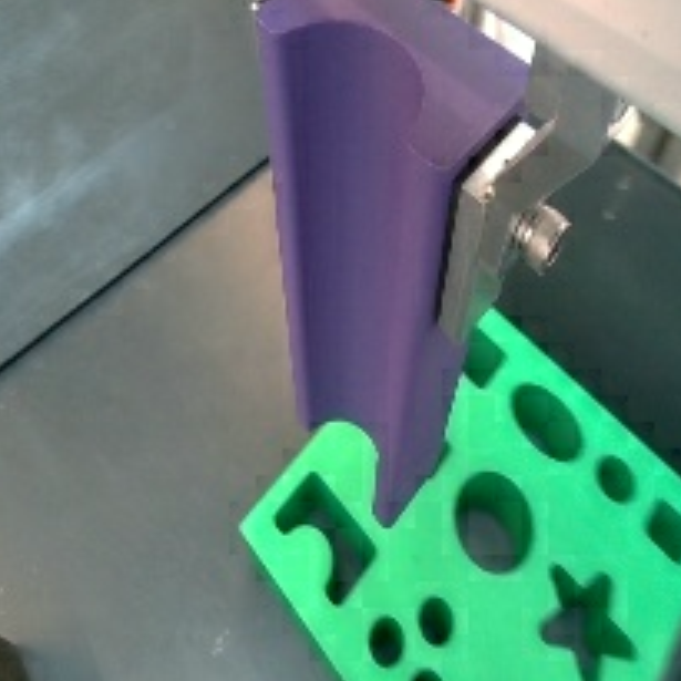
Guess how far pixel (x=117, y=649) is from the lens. 35.8 centimetres
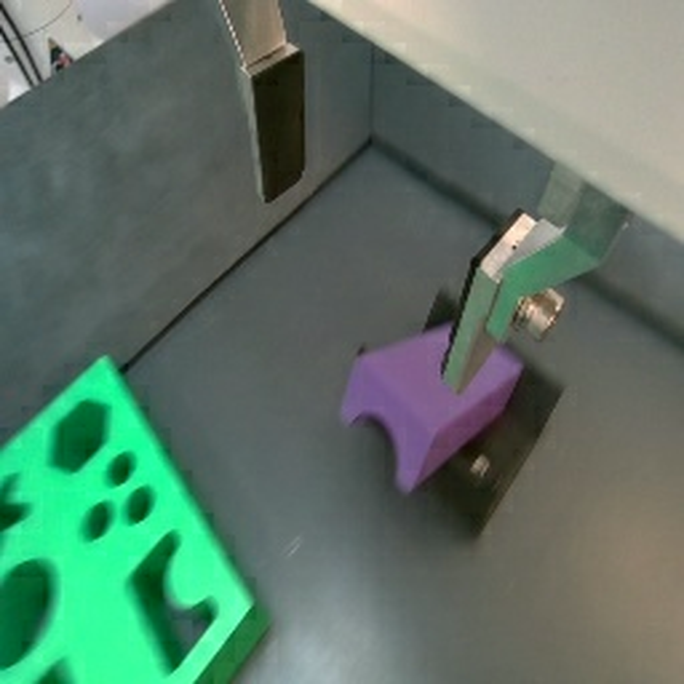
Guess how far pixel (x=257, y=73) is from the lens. 14.4 centimetres
